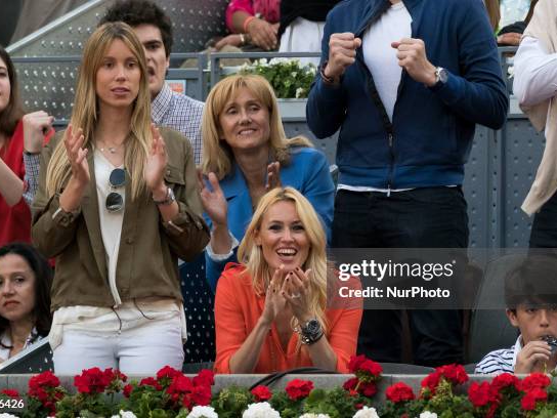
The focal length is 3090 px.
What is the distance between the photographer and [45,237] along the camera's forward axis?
1230 centimetres

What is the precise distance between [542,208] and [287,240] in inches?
54.1

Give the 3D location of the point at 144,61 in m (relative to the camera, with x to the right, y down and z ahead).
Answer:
(-0.57, -0.63, 13.22)

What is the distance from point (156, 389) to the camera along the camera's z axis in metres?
10.7

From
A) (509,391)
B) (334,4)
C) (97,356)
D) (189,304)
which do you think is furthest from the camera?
(334,4)

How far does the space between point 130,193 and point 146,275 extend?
342mm

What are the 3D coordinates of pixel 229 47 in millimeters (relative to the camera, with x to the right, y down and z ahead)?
(-333, -1103, 21124)

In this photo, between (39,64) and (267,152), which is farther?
(39,64)

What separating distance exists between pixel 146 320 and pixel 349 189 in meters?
1.37

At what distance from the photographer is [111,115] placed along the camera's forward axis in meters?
13.0

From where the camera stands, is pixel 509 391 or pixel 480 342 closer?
pixel 509 391

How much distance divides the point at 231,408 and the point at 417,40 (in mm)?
2731

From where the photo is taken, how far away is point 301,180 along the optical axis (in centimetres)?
1379

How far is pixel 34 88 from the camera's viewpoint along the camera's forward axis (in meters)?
19.7

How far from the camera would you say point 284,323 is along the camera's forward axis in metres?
12.3

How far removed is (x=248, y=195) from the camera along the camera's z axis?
1388cm

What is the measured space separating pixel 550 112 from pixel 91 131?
2.05 meters

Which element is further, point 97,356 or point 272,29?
point 272,29

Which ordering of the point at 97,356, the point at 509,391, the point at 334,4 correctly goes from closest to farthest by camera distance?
1. the point at 509,391
2. the point at 97,356
3. the point at 334,4

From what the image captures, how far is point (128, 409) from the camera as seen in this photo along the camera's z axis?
416 inches

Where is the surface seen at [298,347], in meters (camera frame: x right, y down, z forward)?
(0.08, 0.54, 12.08)

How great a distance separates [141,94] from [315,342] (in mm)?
1748

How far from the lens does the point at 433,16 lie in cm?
1330
